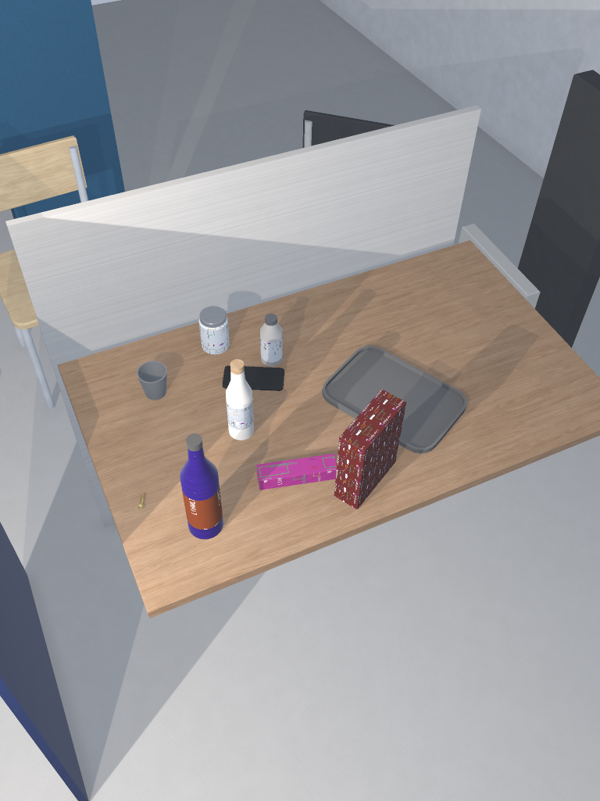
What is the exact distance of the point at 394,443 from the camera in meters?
1.76

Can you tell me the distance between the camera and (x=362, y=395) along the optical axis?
1976mm

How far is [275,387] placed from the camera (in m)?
1.98

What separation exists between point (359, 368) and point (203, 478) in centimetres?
63.1

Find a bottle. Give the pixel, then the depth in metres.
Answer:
(239,403), 1.780 metres

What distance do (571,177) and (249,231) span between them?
131.1cm

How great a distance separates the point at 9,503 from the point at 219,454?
4.287ft

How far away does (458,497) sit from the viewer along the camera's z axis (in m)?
2.87

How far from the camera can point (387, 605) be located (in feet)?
8.52

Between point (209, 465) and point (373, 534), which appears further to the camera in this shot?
point (373, 534)

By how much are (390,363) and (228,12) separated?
13.815 ft

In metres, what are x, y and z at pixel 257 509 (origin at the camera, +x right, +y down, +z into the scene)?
(-0.094, 0.241, 1.760)

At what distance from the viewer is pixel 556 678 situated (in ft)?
8.04

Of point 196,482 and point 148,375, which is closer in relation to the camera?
point 196,482

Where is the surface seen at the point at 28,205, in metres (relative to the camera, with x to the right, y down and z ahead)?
(-1.121, -0.805, 3.292)

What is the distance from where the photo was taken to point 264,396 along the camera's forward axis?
1973 mm

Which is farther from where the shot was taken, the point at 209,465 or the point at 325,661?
the point at 325,661

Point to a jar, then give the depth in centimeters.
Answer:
(214,330), 198.8 centimeters

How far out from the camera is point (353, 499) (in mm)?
1744
